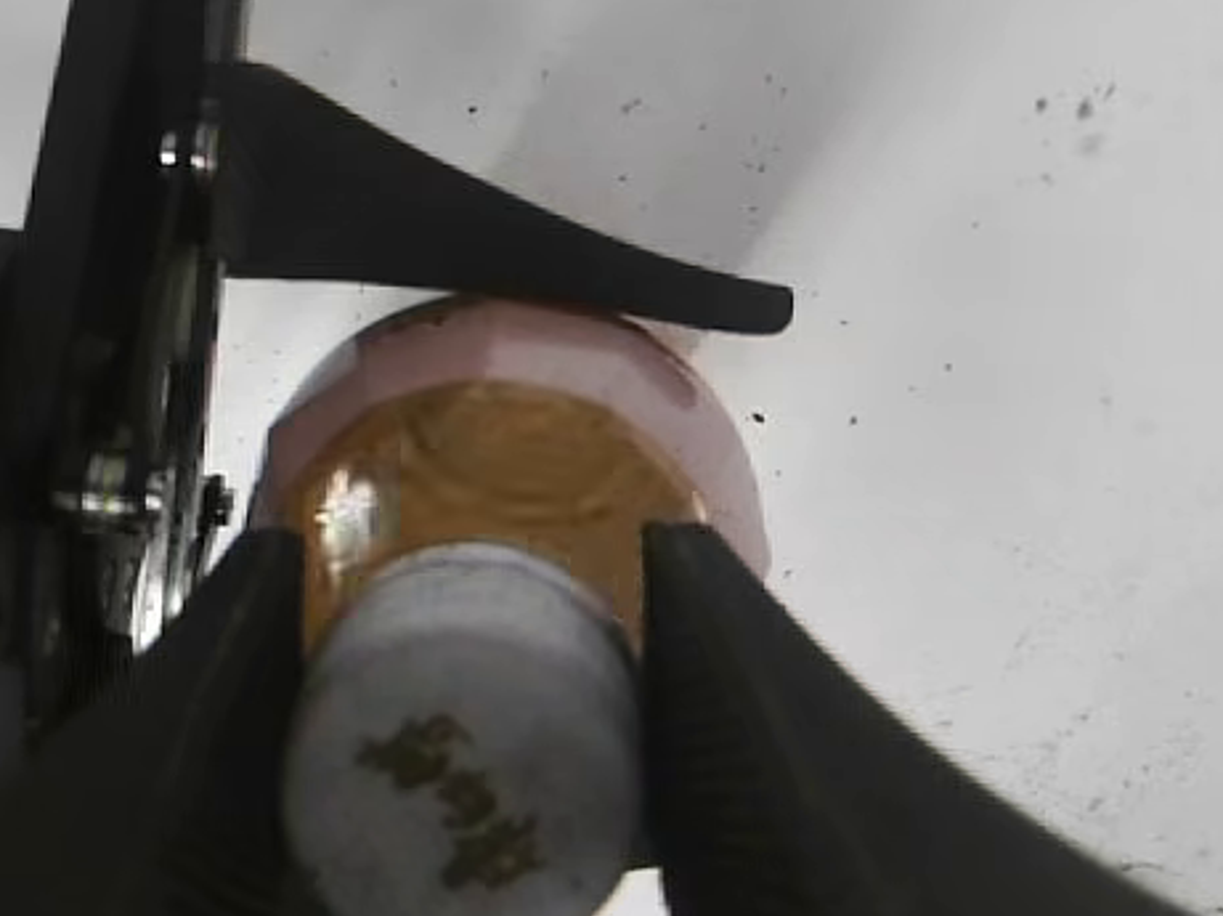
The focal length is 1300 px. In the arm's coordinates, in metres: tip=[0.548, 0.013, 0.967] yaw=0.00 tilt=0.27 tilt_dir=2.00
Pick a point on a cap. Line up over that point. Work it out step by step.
Cap: at (462, 755)
Where the gripper would land: (479, 631)
Offset right in the picture ≈ 0.001 m
Offset up in the picture ≈ 0.001 m
Picture right, in the arm's axes = (cos(yaw), sin(yaw)) = (cos(0.00), sin(0.00)) = (1.000, 0.000)
Picture up, in the arm's axes = (-sin(yaw), cos(yaw)) = (0.000, 1.000)
Move = offset right × picture right + offset up × picture up = 0.001 × (1.000, 0.000) + 0.001 × (0.000, 1.000) = (0.001, 0.001) m
Goal = tip + move = (0.548, 0.013) + (0.001, 0.001) = (0.549, 0.014) m
Distance to move = √(0.001² + 0.001²) = 0.001 m
Lined up before moving (within 0.02 m)? 0.001 < 0.02, so yes
